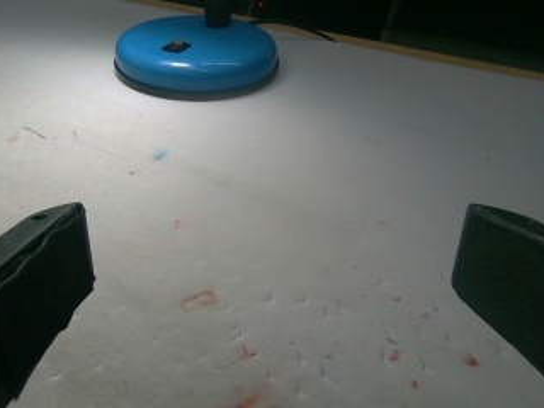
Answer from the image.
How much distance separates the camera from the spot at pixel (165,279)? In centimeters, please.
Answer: 15.1 centimeters.
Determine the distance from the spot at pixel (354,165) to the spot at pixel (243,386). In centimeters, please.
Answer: 14.8 centimeters.
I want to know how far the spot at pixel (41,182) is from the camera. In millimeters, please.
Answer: 189 millimeters.
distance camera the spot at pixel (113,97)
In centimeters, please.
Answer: 26.9 centimeters.
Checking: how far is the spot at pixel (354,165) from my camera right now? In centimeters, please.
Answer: 22.9 centimeters.
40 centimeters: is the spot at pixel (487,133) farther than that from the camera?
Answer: No.
